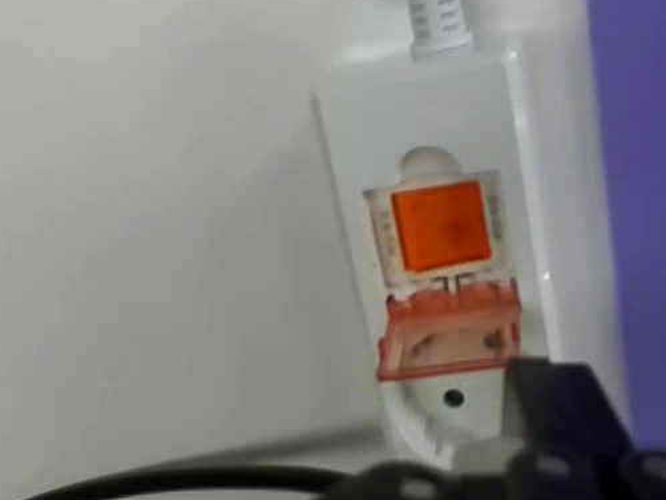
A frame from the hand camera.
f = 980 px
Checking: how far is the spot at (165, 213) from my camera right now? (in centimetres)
28.7
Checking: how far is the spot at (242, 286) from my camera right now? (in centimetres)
28.9
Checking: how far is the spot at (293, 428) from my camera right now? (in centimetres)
30.0
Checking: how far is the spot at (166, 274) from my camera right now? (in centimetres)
29.3
